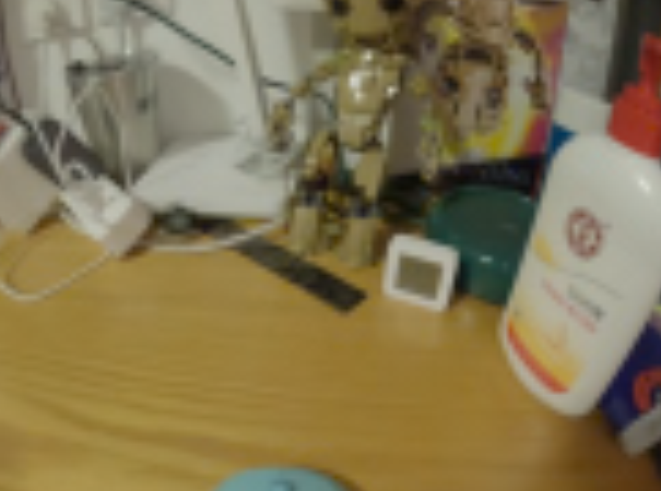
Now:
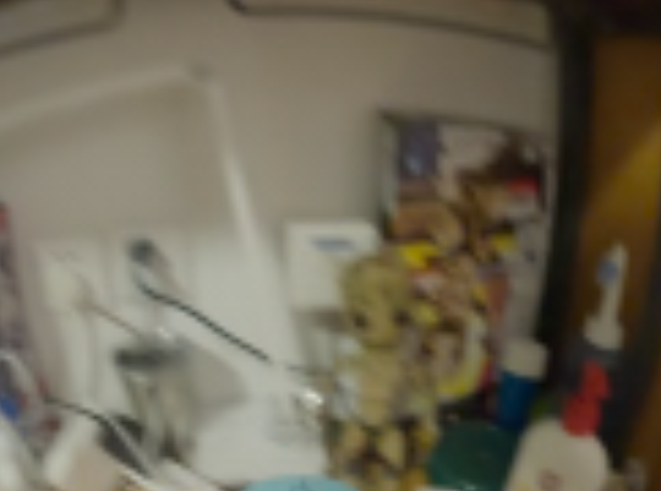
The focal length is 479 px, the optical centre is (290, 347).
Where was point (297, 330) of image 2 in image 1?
[293, 50]
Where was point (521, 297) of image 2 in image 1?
[584, 44]
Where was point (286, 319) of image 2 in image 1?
[280, 36]
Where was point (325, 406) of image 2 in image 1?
[295, 120]
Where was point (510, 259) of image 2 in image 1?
out of view
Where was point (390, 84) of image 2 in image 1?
out of view
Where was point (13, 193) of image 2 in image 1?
out of view
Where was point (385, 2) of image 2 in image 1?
out of view
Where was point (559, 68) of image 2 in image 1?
out of view
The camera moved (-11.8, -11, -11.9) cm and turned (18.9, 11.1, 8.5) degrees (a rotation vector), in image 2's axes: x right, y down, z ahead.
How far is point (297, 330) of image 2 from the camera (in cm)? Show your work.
Same point in image 1: (293, 50)
Lens distortion: too large to triangulate
Estimated depth: about 56.1 cm
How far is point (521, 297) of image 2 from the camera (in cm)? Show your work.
Same point in image 1: (584, 44)
Lens distortion: too large to triangulate
Estimated depth: about 50.0 cm
